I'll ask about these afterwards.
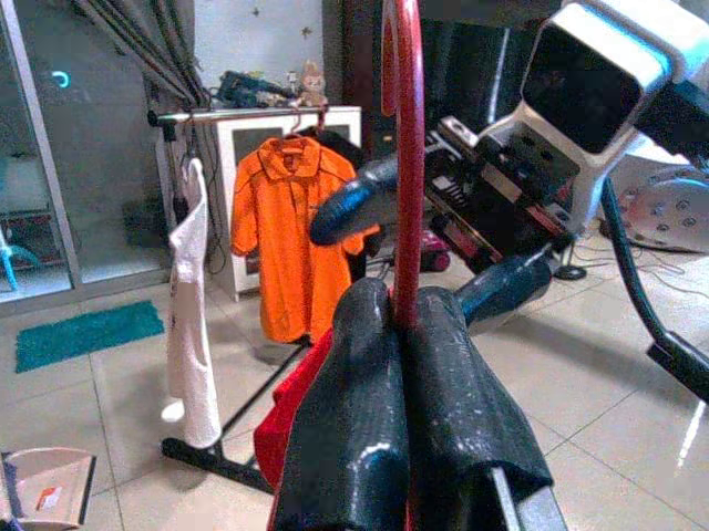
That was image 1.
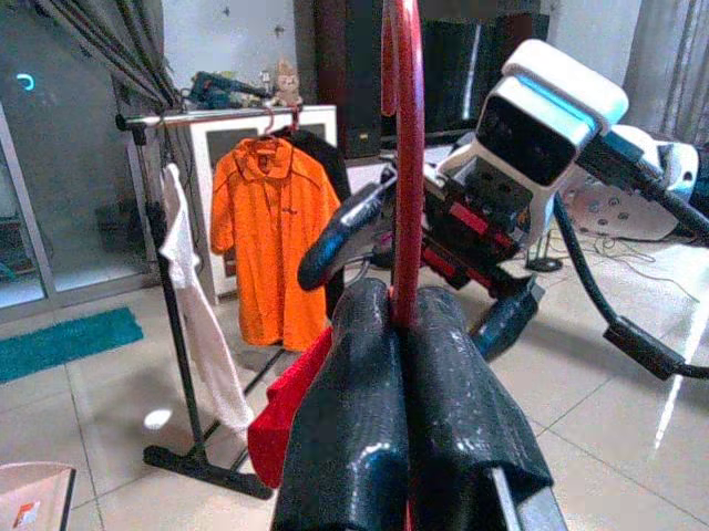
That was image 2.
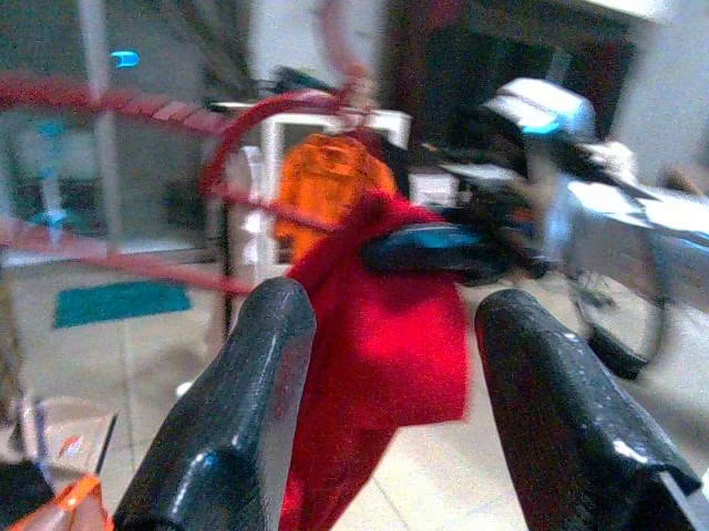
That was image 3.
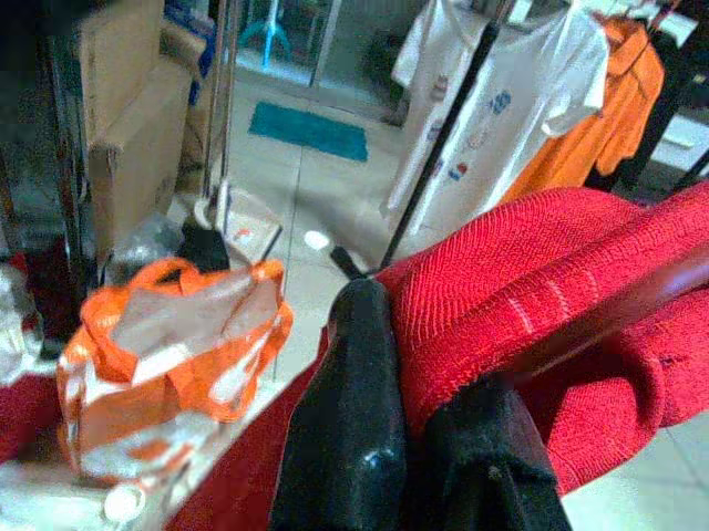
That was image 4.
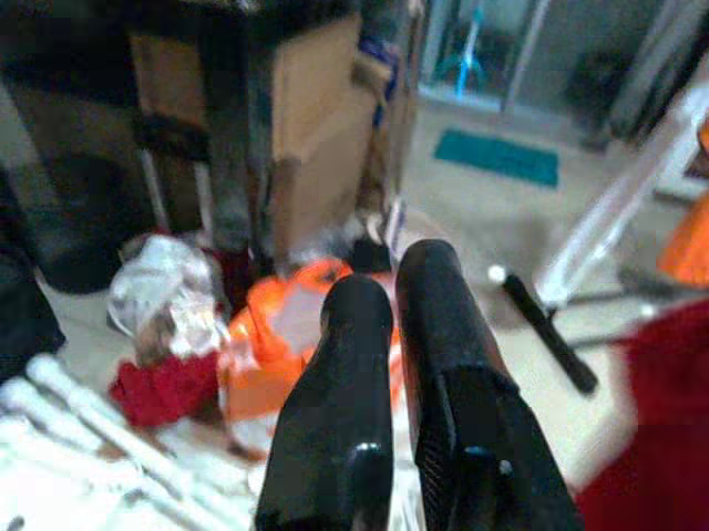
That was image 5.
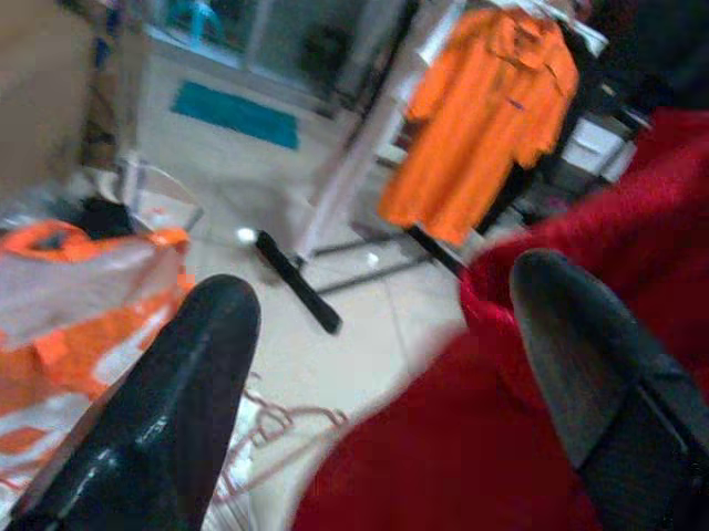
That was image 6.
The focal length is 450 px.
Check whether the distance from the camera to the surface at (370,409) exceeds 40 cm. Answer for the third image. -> No
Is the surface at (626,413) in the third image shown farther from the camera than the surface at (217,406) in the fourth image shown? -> No
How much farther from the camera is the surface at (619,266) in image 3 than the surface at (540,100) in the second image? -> 10.4 cm
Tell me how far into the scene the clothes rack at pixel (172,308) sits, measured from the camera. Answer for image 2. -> Approx. 97.0 cm
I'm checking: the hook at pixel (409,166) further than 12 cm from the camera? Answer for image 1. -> No
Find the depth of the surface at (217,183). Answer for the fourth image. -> Approx. 123.7 cm
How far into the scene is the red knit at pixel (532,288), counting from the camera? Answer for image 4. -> Approx. 6.3 cm
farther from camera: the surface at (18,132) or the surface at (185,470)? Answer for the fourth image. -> The surface at (185,470)
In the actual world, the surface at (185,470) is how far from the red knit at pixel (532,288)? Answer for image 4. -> Approx. 83.3 cm
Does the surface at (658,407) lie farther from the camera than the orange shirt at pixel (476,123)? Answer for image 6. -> No
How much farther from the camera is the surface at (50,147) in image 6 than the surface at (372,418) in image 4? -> 84.0 cm
